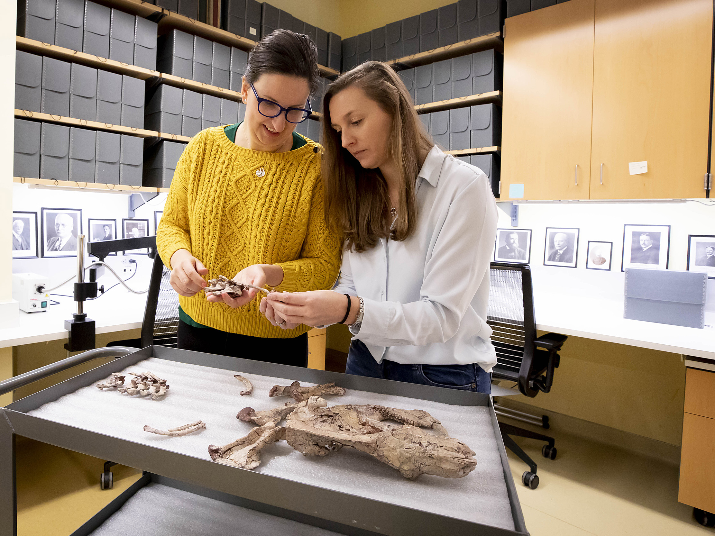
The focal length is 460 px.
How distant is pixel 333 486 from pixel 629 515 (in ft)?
7.22

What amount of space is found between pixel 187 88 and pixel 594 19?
245cm

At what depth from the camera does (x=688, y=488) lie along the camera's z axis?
6.81 feet

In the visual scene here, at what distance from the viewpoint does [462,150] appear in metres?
3.14

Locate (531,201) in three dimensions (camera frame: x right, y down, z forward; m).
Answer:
(1.17, -0.44, 3.07)

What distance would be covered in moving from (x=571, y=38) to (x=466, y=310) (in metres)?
2.43

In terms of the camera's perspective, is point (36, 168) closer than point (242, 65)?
Yes

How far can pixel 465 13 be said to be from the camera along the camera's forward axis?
309cm

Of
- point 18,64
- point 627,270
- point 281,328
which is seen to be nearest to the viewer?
point 281,328

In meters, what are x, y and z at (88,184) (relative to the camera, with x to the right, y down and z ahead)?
(-1.40, -0.44, 2.36)

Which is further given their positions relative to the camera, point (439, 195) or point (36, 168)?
point (36, 168)

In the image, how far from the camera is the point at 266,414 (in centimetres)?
82

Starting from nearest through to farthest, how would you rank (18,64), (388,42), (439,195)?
(439,195)
(18,64)
(388,42)

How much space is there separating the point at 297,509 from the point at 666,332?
7.59 feet

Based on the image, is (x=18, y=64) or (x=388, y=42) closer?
(x=18, y=64)

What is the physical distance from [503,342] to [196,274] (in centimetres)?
186

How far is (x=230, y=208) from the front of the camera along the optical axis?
1.28 meters

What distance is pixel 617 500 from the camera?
229 centimetres

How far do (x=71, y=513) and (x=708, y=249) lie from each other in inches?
137

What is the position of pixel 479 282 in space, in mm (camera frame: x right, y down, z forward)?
(278, 32, 1047)

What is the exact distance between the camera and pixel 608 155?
8.56 feet

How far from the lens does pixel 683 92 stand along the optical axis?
93.4 inches

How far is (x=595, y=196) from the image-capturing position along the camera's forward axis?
267cm
